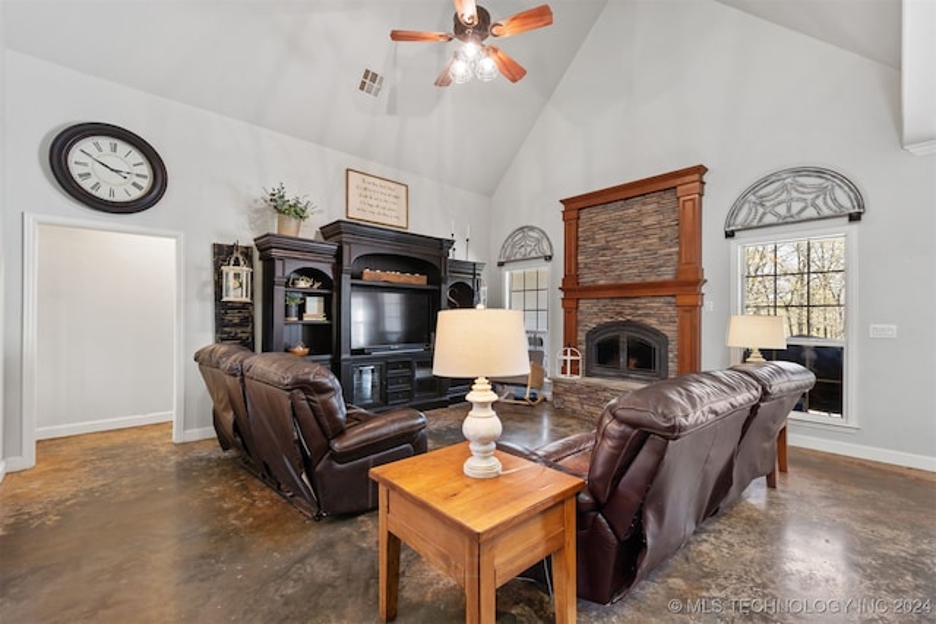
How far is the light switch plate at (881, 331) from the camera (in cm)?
356.8
